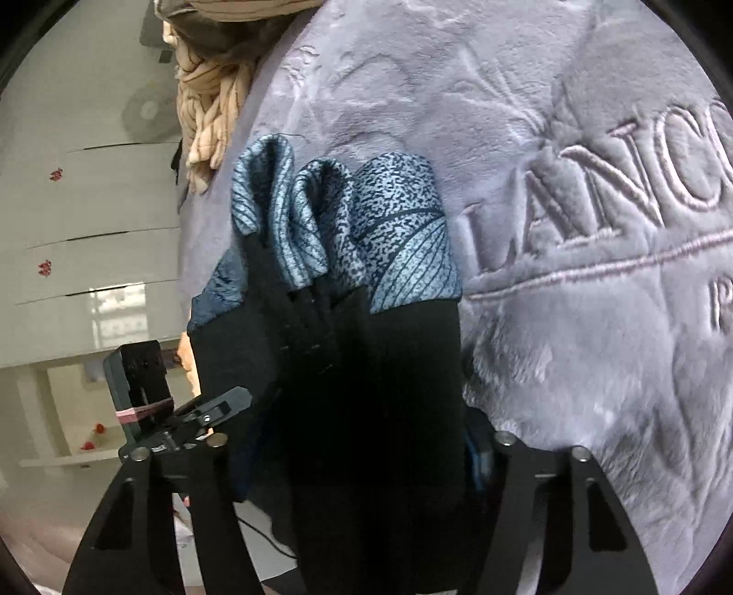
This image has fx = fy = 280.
How much larger is the depth of the pants seen at (348, 389) than that of the blanket seen at (573, 275)? No need to be exact.
31 millimeters.
Say which is more distant from the camera: the spot at pixel (576, 303) or the spot at pixel (398, 223).
The spot at pixel (398, 223).
which is nearer, the spot at pixel (383, 222) or the spot at pixel (142, 375)
The spot at pixel (383, 222).
Depth reading at the spot at pixel (398, 199)? No need to be exact.
88 millimeters.
